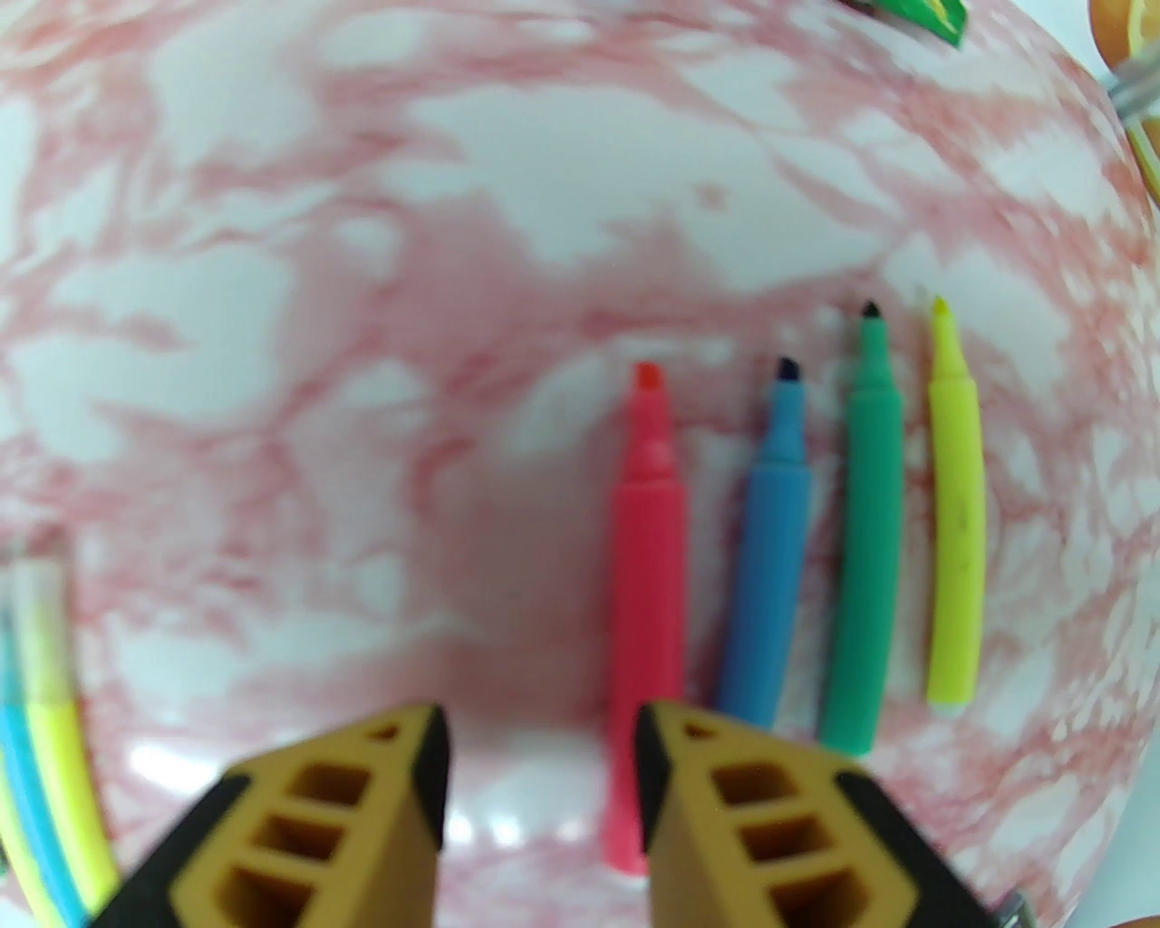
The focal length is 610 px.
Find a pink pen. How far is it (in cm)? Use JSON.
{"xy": [650, 529], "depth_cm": 11.7}
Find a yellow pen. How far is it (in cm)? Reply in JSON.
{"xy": [956, 423], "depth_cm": 13.4}
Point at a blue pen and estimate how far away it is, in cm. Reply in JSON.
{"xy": [775, 529], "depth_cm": 12.2}
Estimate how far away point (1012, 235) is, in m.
0.164
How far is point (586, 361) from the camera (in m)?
0.133
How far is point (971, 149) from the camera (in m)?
0.165
